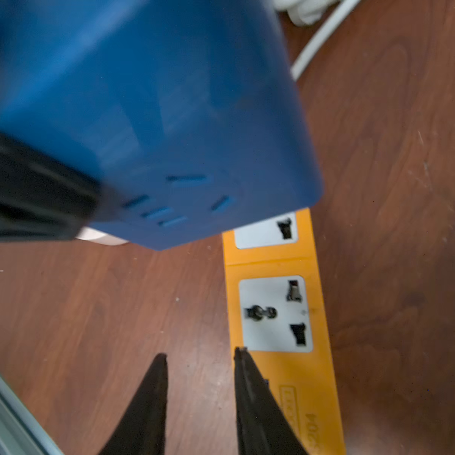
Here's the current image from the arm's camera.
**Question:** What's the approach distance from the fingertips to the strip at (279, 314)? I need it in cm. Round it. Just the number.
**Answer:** 3

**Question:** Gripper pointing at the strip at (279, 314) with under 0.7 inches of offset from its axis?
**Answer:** No

